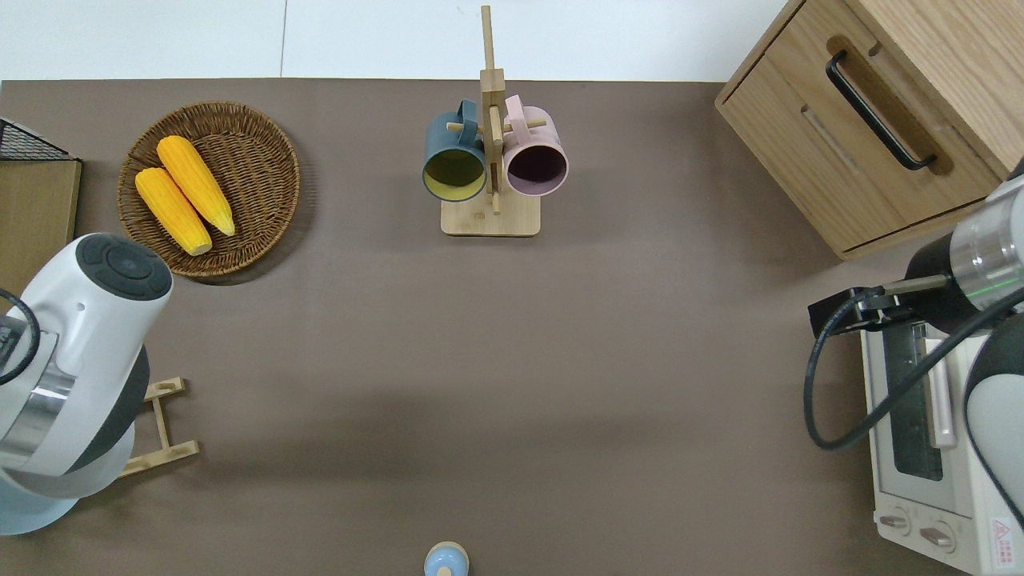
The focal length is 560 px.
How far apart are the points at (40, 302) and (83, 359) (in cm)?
6.6
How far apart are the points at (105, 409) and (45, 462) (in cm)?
4.7
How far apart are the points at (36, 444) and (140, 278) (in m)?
0.130
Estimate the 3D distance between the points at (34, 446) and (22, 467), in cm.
2.3
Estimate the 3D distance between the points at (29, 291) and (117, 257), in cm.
6.9
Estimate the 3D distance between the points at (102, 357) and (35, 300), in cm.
7.4
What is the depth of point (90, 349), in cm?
39.6
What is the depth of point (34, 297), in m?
0.417
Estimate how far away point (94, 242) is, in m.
0.419
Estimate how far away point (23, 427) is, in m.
0.365
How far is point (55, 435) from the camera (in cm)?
37.7
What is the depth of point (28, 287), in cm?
42.5
